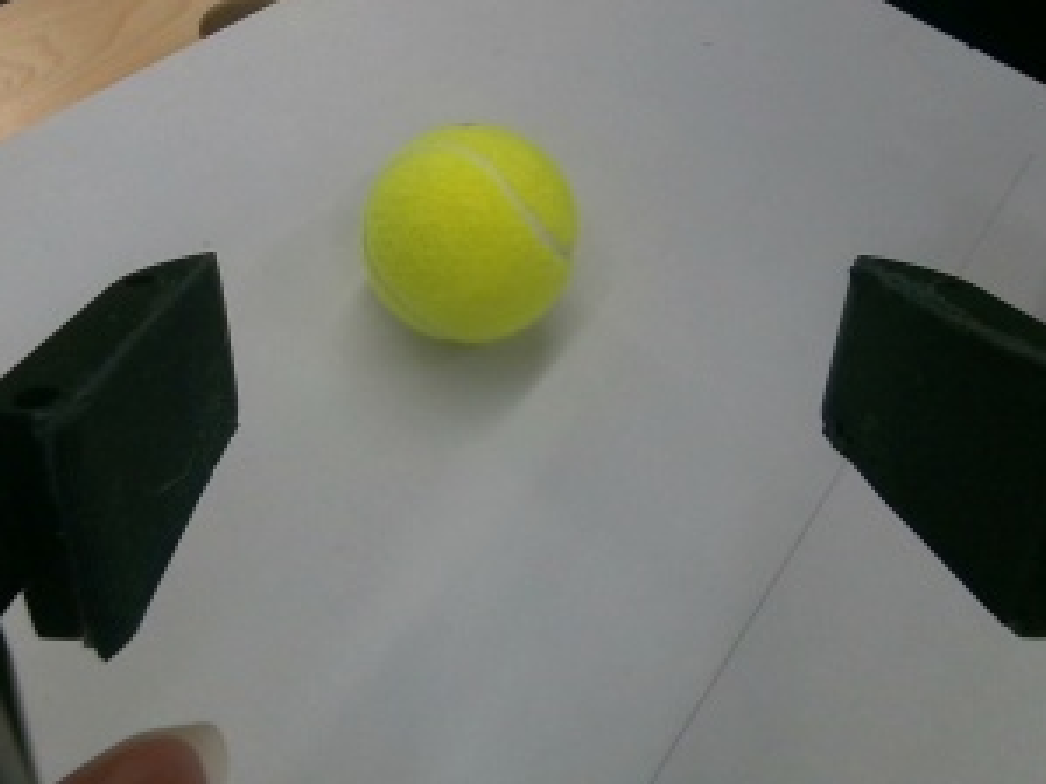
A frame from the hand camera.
open gripper how much for the fuzzy yellow-green tennis ball (mm)? Digits only. 61
I'd like the distance from the camera to the fuzzy yellow-green tennis ball. Give it in mm. Digits only. 208
